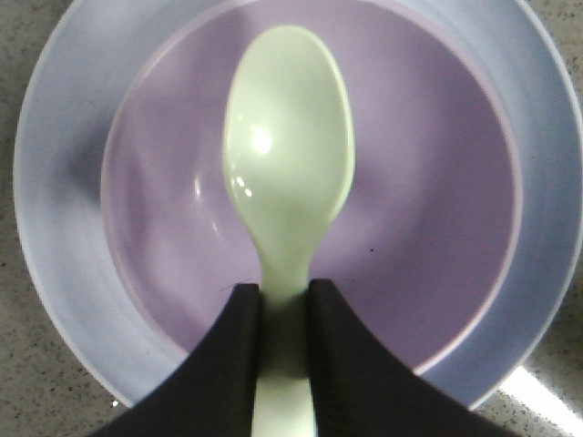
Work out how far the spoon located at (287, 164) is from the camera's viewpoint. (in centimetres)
Approx. 11.7 cm
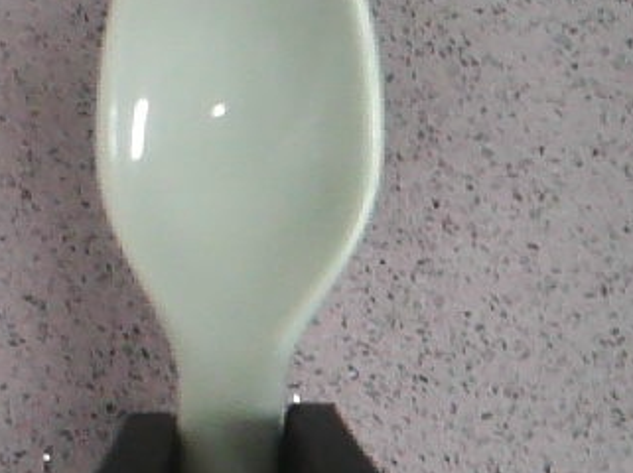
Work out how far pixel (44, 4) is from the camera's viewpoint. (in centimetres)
Approx. 27.7 cm
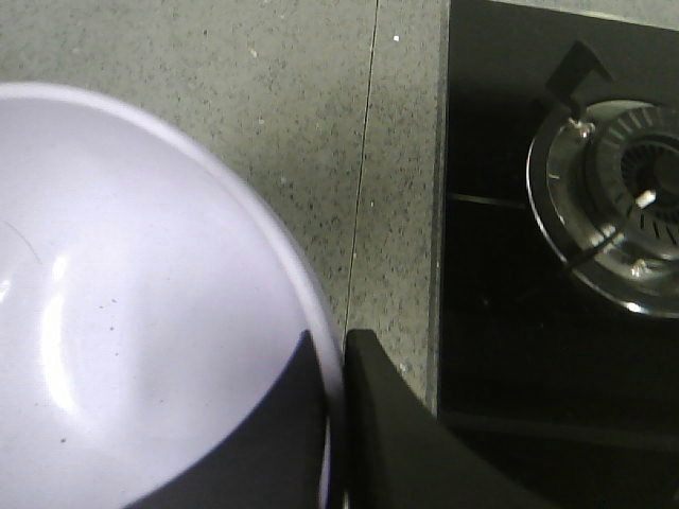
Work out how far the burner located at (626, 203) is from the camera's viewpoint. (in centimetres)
Approx. 34.4 cm
